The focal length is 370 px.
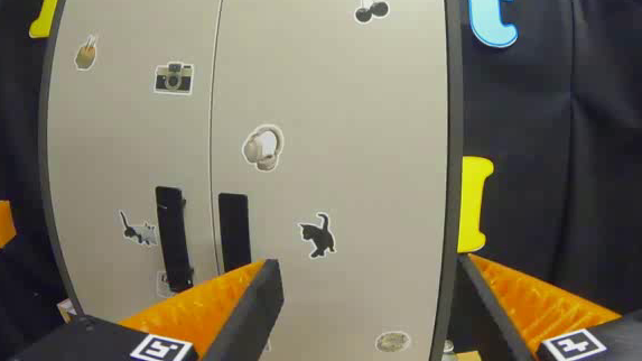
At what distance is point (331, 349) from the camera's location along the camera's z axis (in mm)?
419

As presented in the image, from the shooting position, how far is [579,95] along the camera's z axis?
752 millimetres

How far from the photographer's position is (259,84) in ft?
1.181

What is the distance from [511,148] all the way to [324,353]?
0.869 meters

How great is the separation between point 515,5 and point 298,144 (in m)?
0.998

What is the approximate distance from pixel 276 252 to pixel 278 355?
0.183 m

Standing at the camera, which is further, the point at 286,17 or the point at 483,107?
the point at 483,107

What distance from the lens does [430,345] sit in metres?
0.415

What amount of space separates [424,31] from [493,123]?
0.739 m

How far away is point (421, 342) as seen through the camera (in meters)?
0.413

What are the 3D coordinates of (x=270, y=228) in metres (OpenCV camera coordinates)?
(-0.055, 0.060, 0.387)

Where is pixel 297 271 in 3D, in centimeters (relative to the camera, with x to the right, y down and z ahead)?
(-2.8, 11.8, 39.6)

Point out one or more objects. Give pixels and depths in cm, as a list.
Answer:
- shoe cabinet (252, 137): 37.1 cm

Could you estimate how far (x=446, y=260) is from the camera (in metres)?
0.380

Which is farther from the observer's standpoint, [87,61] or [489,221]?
[489,221]

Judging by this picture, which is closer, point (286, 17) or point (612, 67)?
point (286, 17)

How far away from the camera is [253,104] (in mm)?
364

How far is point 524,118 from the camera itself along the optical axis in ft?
3.117
